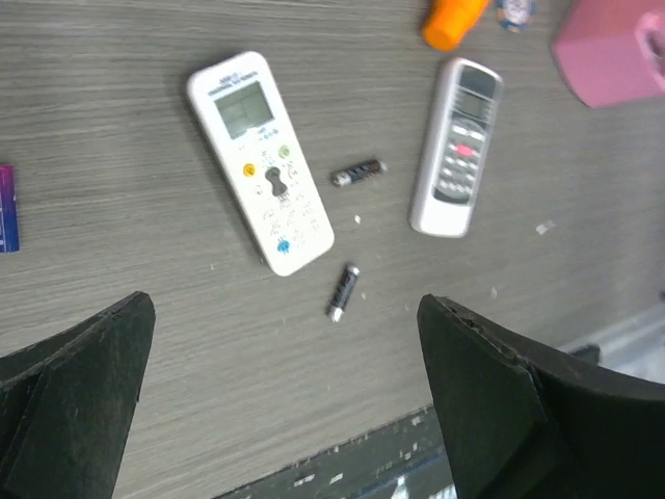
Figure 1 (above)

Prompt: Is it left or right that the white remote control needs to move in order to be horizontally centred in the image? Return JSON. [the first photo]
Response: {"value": "right"}

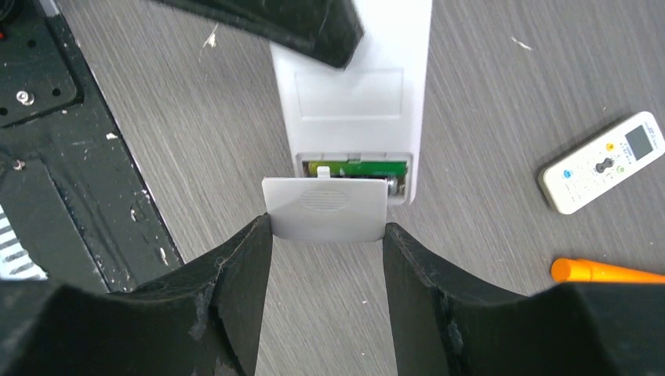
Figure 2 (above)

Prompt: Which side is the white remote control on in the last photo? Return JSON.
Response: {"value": "right"}

